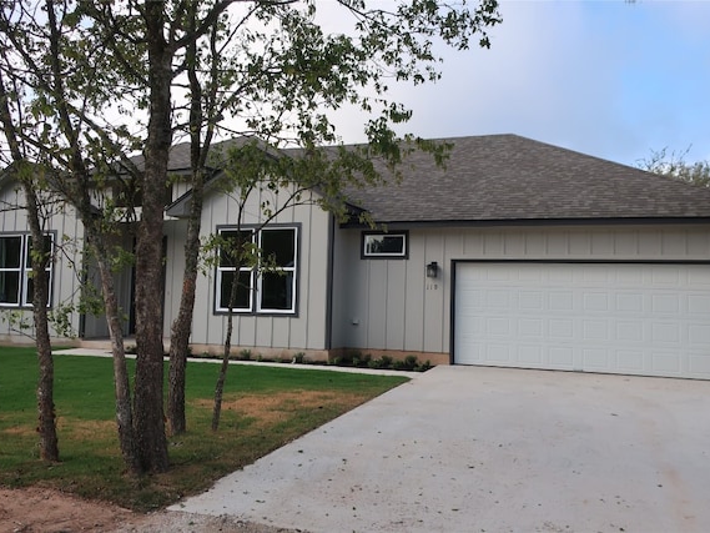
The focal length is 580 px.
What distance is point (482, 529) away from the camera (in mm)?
3776

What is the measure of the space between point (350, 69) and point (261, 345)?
24.7 feet

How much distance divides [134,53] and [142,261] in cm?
257

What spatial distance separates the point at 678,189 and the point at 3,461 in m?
11.4

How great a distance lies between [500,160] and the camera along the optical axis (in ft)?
46.0

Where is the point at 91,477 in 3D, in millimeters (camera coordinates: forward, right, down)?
(4553, -2068, 1657)

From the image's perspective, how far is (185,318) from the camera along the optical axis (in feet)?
19.4

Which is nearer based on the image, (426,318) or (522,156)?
(426,318)

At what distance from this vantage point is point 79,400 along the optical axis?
7662 millimetres

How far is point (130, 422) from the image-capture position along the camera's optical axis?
4.52 meters

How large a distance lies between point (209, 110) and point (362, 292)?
688 cm

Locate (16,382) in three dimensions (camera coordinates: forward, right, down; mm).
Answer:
(8958, -5216, 1791)

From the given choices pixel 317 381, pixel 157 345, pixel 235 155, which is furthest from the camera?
pixel 317 381

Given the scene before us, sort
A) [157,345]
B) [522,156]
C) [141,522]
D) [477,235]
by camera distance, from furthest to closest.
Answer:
[522,156] → [477,235] → [157,345] → [141,522]

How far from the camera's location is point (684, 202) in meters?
10.3

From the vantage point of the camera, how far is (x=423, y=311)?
11.7 m

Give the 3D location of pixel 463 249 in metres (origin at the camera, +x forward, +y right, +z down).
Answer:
(11.50, 2.18, -0.35)

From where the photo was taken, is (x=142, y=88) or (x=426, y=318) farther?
(x=426, y=318)

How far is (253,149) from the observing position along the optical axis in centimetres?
552

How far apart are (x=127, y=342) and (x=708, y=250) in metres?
12.2

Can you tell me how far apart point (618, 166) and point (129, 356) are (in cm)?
1124

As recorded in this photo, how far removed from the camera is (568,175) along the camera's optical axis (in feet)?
40.9

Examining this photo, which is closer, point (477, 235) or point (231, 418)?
point (231, 418)
